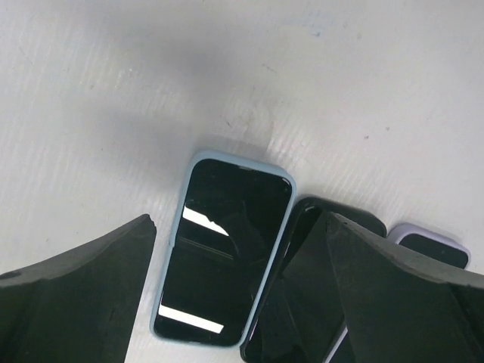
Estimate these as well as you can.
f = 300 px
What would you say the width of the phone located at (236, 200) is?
3.0 inches
